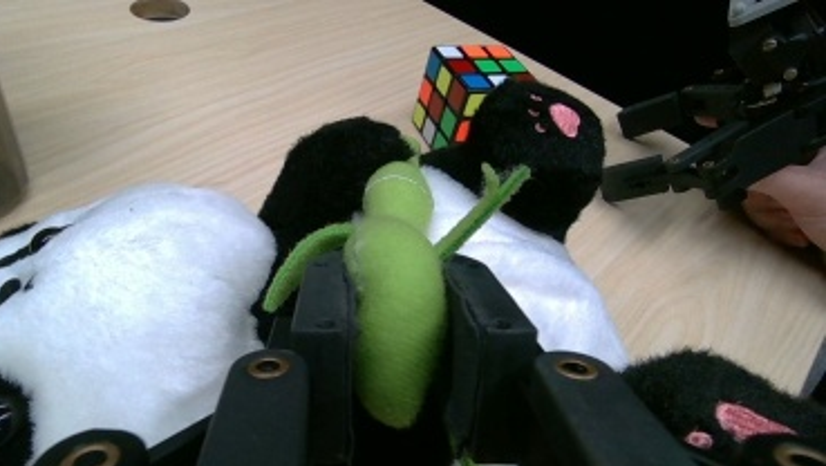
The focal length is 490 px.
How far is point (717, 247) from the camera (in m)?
0.315
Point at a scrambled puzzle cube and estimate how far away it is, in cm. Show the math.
Location: (468, 68)
Edges: (414, 125), (502, 45)
Apparent span = √((502 − 414)² + (125 − 45)²) = 119 px
Physical span ≈ 7.8 cm
Depth = focal length × physical span ÷ apparent span = 490 × 7.8 ÷ 119 = 32.1 cm
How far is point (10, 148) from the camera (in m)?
0.239
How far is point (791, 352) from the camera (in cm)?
26.3
